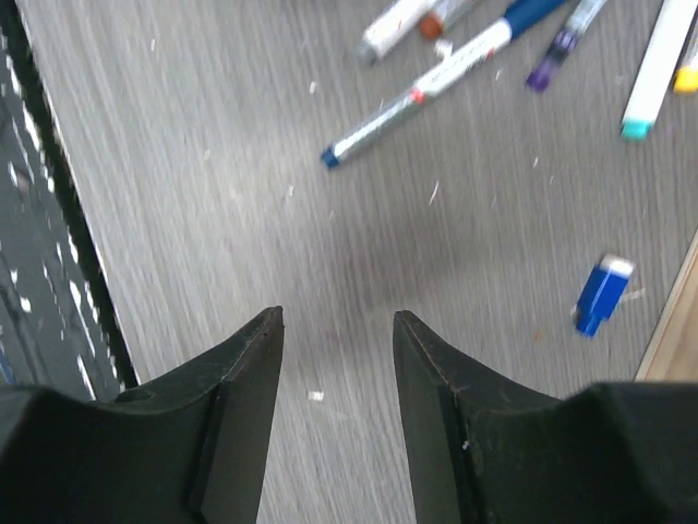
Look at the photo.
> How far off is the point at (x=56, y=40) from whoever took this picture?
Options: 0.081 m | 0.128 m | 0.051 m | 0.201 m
0.201 m
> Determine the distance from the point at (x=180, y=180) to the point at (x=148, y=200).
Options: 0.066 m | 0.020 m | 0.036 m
0.020 m
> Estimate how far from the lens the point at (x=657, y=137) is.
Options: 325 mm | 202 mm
202 mm
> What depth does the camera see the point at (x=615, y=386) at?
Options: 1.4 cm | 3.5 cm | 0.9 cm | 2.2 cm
3.5 cm
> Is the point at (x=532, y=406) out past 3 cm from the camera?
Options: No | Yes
Yes
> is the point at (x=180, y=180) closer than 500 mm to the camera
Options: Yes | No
Yes
